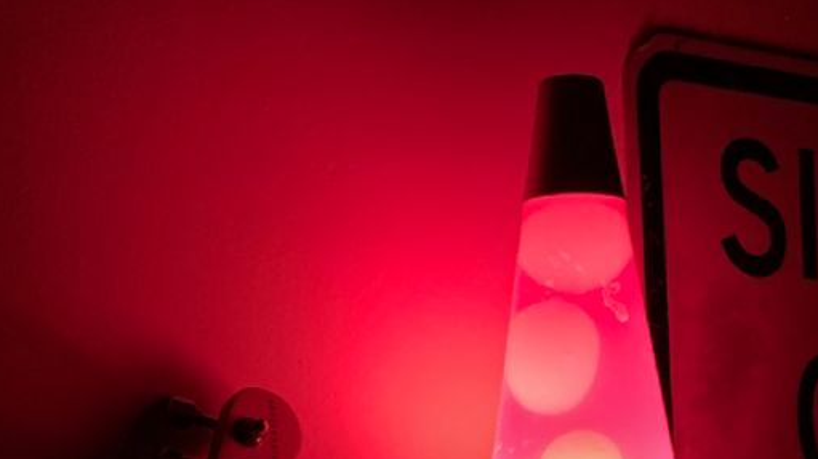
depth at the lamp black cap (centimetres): 110.6
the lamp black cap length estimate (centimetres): 5.3
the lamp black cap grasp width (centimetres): 3.6
